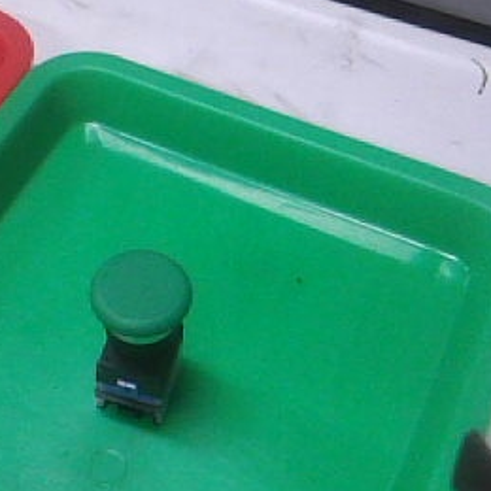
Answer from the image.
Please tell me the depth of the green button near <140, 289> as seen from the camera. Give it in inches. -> 13.4 in
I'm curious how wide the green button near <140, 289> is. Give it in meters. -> 0.036 m
